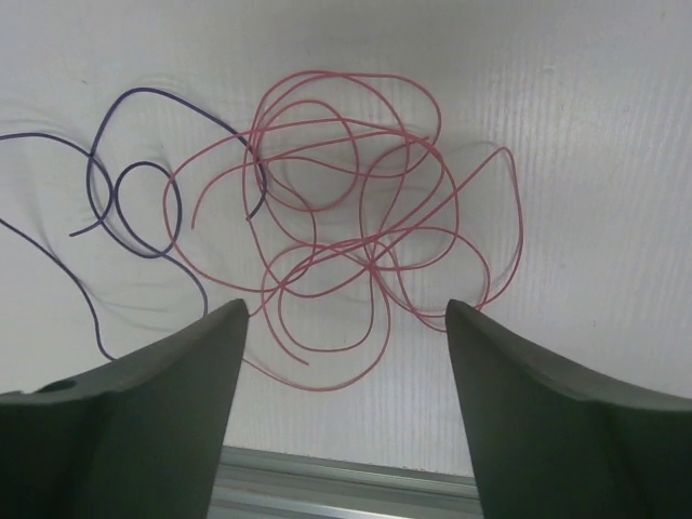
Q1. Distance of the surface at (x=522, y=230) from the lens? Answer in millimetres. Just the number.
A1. 201

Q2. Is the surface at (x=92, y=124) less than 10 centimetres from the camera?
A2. no

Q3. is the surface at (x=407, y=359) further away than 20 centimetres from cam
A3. yes

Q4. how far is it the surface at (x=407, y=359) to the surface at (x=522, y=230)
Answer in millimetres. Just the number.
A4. 93

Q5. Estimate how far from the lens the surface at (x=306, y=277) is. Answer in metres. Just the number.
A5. 0.232

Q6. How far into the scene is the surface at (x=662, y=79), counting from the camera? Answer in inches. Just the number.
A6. 6.9

